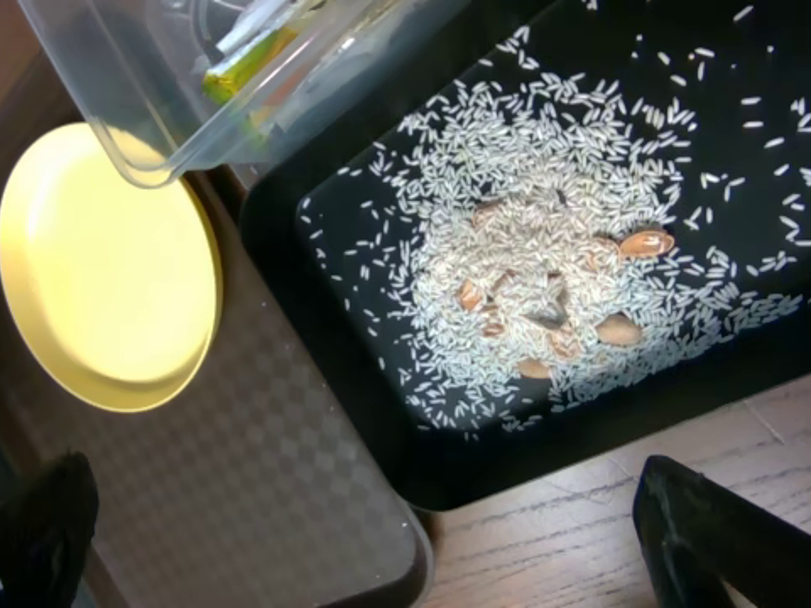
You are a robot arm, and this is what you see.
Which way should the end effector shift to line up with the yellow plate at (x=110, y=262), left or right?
Left.

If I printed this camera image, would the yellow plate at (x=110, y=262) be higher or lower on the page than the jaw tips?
Higher.

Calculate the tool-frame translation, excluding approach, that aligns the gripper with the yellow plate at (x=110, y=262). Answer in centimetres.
16.7 cm left and 5.7 cm down.

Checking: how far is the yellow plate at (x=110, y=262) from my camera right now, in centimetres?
36.4 cm.

